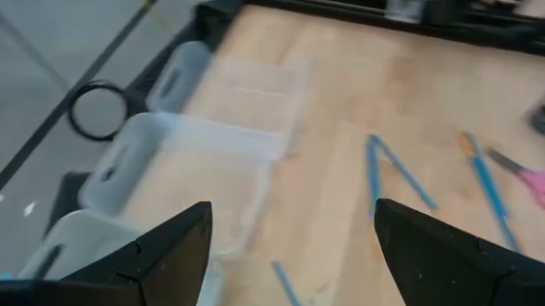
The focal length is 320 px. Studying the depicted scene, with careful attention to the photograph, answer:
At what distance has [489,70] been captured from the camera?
20.96 inches

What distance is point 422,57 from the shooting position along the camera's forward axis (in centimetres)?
55.2

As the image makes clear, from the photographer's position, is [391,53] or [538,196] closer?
[538,196]

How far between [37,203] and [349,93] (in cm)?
148.9

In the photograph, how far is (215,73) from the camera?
547 millimetres

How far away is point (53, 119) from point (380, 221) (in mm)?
1925

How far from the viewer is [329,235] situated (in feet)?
1.315

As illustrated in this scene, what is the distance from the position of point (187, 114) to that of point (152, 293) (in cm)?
46.4

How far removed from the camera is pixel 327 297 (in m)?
0.364

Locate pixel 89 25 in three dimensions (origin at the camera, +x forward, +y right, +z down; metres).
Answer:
(1.995, -1.191, -0.830)

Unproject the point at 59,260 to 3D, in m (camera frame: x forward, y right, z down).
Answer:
(0.344, -0.241, 0.123)

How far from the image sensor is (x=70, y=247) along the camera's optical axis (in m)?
0.354

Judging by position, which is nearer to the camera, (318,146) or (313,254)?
(313,254)

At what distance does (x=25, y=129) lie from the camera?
1.580 metres

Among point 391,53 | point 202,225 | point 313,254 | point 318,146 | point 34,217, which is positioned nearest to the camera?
point 202,225

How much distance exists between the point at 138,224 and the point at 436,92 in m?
0.495

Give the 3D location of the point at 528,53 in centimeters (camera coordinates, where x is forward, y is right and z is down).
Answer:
(54.7, 43.7, -17.0)

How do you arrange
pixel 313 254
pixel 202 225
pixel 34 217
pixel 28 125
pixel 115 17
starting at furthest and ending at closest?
pixel 115 17, pixel 28 125, pixel 34 217, pixel 313 254, pixel 202 225

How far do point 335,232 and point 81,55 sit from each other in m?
2.026

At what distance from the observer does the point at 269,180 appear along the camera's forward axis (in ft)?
1.450

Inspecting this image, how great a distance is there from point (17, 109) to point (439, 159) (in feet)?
6.665

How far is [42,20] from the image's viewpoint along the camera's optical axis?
2.037 m

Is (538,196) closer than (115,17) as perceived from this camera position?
Yes
